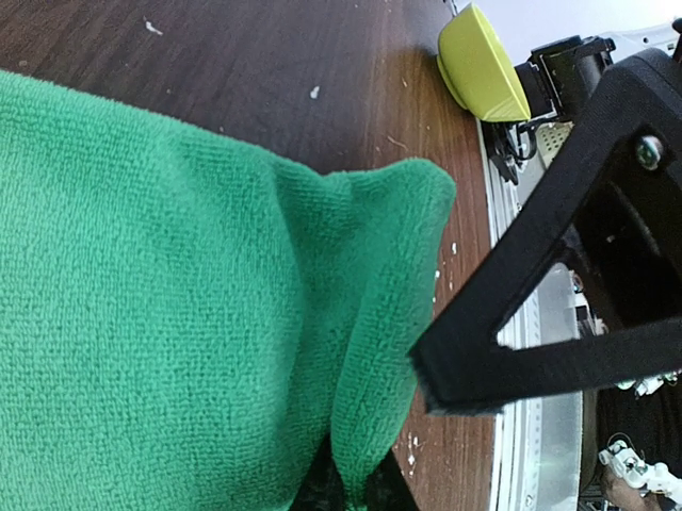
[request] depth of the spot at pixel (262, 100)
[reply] 10.9 centimetres
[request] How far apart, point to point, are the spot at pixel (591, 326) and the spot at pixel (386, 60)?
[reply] 70.9 centimetres
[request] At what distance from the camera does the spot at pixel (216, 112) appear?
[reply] 9.4 centimetres
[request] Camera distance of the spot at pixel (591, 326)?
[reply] 63.5 centimetres
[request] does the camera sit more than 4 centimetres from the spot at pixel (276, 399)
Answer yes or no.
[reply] Yes
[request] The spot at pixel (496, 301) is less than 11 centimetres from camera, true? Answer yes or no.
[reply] Yes
